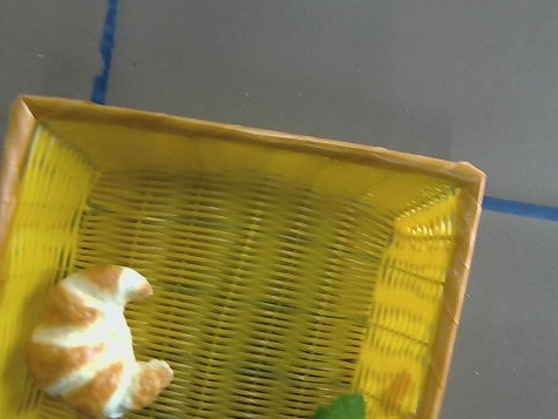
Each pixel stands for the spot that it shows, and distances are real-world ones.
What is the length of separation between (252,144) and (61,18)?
180 mm

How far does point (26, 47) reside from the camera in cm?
38.4

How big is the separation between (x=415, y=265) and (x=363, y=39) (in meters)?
0.165

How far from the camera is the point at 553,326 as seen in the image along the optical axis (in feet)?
1.311

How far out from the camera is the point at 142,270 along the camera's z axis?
15.05 inches

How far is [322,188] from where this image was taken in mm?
379

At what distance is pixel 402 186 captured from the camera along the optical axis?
1.148ft

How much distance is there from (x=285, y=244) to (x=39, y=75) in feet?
0.697

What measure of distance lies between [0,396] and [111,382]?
6.8 cm

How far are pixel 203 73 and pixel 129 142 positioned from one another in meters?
0.081

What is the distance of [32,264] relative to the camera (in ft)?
1.136

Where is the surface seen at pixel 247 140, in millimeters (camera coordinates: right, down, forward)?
(-19, -41, 322)

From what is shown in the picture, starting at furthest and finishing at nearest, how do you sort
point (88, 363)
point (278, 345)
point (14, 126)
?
1. point (278, 345)
2. point (88, 363)
3. point (14, 126)

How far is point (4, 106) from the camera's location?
385mm

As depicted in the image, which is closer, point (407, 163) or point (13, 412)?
point (407, 163)

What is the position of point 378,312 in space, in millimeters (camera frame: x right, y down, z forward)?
(70, 73, 385)

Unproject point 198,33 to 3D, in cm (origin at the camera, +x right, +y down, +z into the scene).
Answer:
(-5.8, -12.6, 38.5)

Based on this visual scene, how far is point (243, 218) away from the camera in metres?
0.382

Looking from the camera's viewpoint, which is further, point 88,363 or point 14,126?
point 88,363

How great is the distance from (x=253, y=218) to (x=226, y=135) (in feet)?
0.266

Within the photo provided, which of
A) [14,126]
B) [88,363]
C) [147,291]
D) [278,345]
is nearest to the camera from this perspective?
[14,126]

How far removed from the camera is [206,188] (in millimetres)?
381

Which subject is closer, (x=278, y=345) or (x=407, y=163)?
(x=407, y=163)
